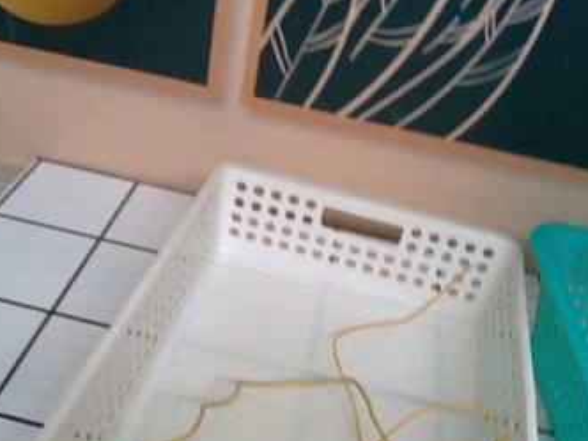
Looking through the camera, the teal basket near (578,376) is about 440 millimetres away.
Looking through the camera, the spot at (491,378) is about 496 millimetres away.
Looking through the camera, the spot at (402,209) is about 569 millimetres away.
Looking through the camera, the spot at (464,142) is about 621 millimetres away.
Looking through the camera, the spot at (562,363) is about 472 millimetres away.
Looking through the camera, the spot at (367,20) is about 577 millimetres away.
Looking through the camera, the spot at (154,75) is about 627 millimetres away.
